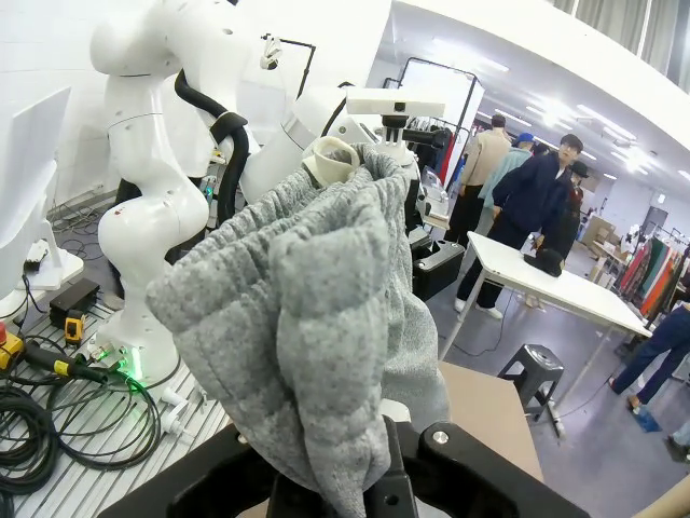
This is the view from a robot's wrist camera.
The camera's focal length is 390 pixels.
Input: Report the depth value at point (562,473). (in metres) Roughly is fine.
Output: 1.77 metres
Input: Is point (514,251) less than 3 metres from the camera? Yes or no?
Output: yes
